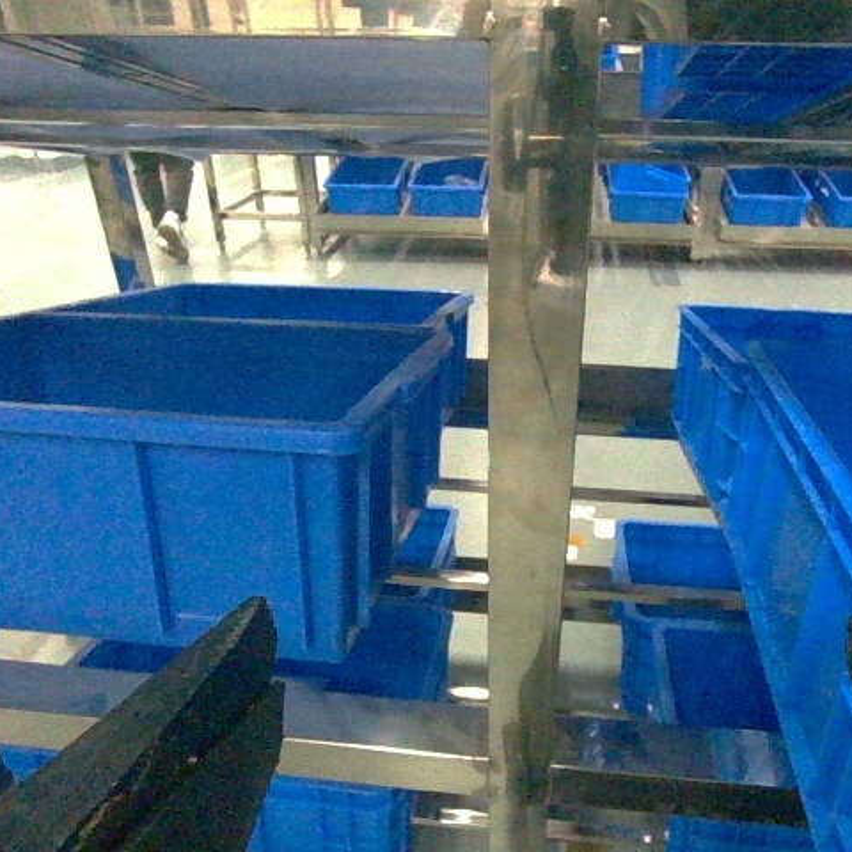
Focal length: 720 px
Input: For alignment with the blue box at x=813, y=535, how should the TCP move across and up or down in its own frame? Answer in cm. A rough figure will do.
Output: 17 centimeters right; 19 centimeters down.
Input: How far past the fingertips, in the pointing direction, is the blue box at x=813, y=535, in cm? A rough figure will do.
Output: About 26 centimeters.
